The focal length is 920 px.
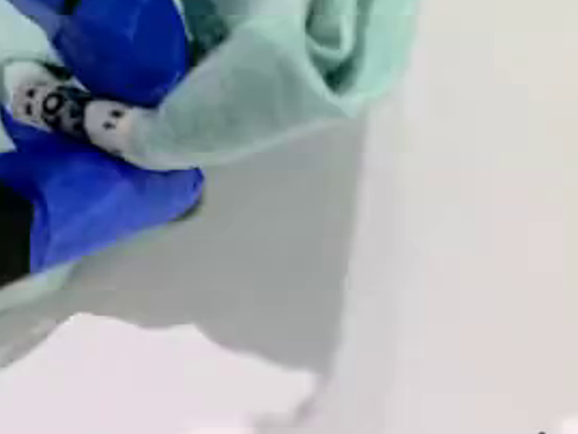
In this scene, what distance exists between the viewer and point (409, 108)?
0.179m

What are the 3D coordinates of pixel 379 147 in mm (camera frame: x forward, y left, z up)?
(182, -18, 15)

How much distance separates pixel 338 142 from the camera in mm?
187

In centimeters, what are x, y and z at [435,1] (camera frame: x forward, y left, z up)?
(17.9, -2.8, 4.6)

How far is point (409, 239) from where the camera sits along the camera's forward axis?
176 millimetres

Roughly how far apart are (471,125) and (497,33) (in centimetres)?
1.9

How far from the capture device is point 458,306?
0.170 meters

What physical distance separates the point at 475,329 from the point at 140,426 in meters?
0.080

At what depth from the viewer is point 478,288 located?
16.9 centimetres

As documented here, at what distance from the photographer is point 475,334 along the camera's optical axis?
6.60 inches

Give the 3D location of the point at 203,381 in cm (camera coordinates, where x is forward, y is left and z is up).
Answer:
(19.7, 1.8, -3.9)

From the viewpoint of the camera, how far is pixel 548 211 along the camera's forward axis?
164 mm

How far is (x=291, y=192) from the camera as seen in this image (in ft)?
0.628

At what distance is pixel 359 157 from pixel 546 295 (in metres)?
0.047

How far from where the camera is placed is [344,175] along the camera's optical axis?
0.608 feet
